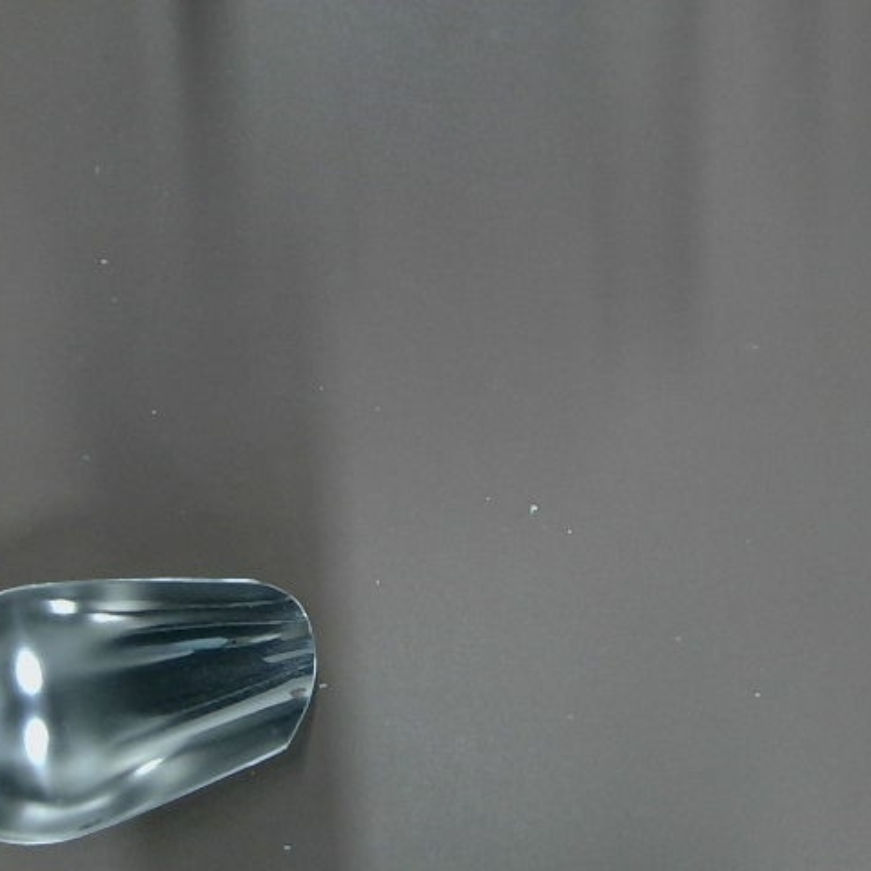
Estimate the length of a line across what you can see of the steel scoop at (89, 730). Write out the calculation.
Physical span ≈ 9.5 cm
Edge pixels: (81, 580), (96, 832)
Apparent span = sqrt((96 - 81)^2 + (832 - 580)^2) = 252 px
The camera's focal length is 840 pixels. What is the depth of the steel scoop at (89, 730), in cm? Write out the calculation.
Distance = focal length * physical span / apparent span = 840 * 9.5 / 252 = 31.7 cm
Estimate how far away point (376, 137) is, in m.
0.338
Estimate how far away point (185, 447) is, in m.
0.345
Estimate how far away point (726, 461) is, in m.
0.342
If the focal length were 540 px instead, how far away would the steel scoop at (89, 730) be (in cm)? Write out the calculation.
Distance = focal length * physical span / apparent span = 540 * 9.5 / 252 = 20.4 cm
